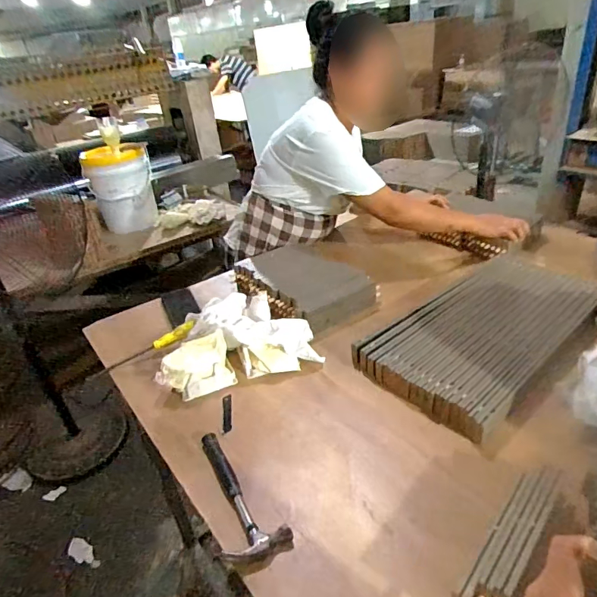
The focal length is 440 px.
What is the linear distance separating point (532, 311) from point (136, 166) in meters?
1.93

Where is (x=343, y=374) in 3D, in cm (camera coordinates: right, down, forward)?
(8.9, 15.1, 87.1)

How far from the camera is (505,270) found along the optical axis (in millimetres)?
1016

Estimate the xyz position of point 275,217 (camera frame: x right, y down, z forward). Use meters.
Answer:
(-0.067, -0.233, 1.269)

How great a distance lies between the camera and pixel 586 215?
8.084 ft

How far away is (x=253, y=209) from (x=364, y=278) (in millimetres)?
418

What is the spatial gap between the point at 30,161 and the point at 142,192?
77.3cm

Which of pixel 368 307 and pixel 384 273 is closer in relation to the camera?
pixel 368 307

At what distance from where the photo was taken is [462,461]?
684mm

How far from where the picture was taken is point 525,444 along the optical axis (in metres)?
0.69

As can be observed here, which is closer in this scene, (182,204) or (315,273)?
(315,273)

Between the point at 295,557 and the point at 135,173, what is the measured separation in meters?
2.05

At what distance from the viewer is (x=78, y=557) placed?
4.767 ft

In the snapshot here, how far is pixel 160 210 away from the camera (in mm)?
2429

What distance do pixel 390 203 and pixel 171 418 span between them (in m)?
0.72

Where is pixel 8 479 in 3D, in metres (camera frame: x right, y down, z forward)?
(-1.088, 0.678, 1.653)

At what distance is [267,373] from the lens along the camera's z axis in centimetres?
89.1

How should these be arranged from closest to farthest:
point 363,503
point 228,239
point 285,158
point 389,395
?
point 363,503 → point 389,395 → point 285,158 → point 228,239

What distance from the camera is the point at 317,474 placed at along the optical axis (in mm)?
677

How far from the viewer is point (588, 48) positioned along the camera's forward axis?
205.2 cm

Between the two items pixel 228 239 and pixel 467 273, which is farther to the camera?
pixel 228 239

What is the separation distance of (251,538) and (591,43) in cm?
252.7

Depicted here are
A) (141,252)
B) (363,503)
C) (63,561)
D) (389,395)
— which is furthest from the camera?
(141,252)
